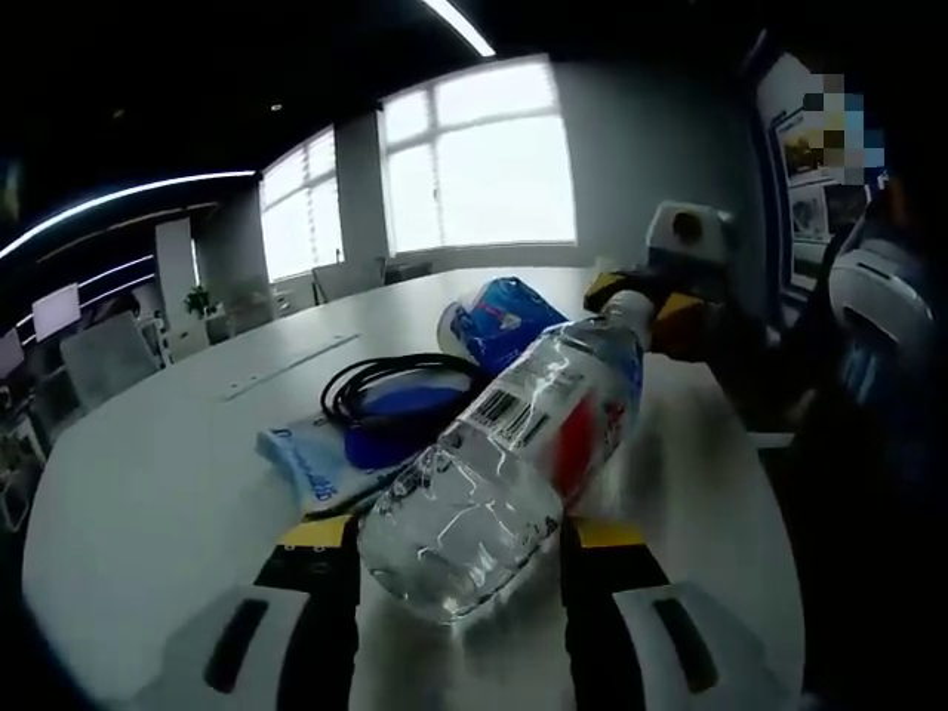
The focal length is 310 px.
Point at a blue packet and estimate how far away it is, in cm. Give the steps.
Location: (508, 314)
Endpoints: (466, 350), (537, 293)
Size in pixels = √((537 - 466)² + (350 - 293)²) = 91 px
Physical size ≈ 8.3 cm
Depth = focal length · physical size / size in pixels = 310 · 8.3 / 91 = 28.3 cm
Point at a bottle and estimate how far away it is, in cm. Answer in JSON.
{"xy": [468, 511], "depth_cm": 9.3}
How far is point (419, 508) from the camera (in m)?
0.10
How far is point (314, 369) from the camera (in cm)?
41.2
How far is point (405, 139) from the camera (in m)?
2.38
